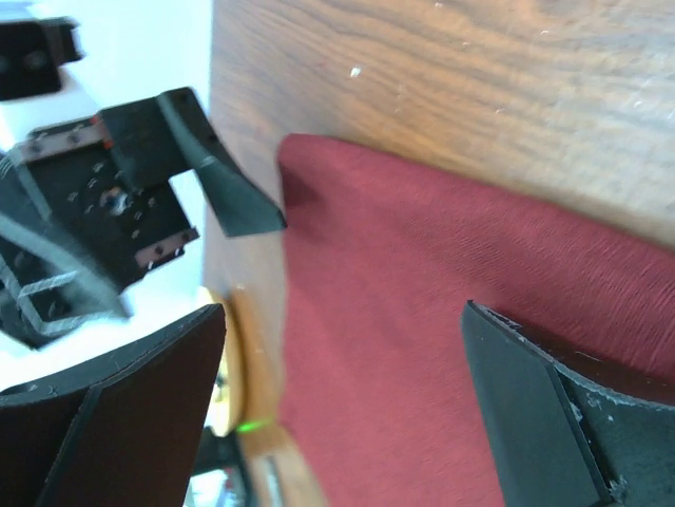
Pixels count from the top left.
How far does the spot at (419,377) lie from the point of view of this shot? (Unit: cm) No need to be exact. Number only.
20
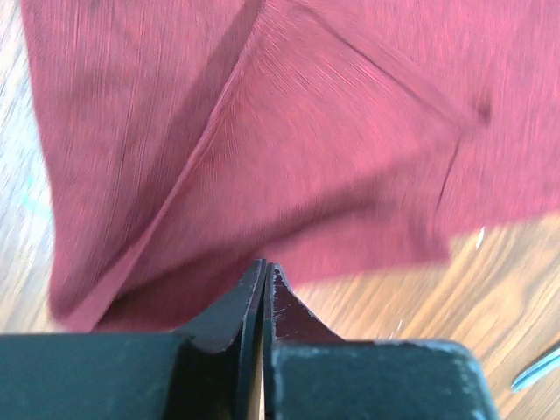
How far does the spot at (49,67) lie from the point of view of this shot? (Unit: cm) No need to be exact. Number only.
13
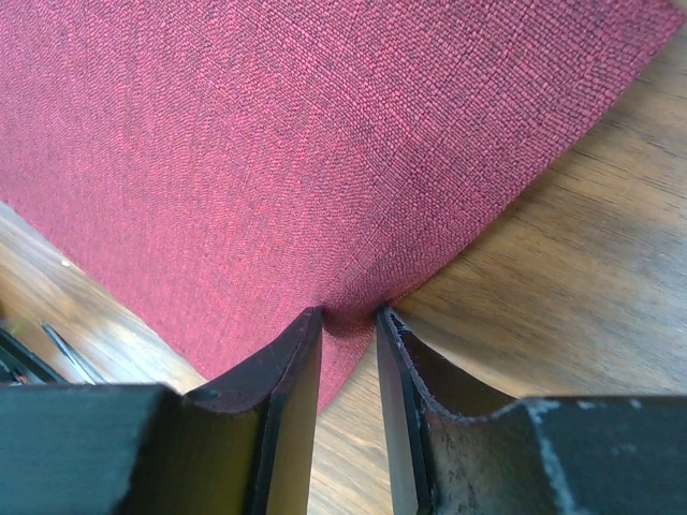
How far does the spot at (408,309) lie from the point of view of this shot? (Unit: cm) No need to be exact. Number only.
14
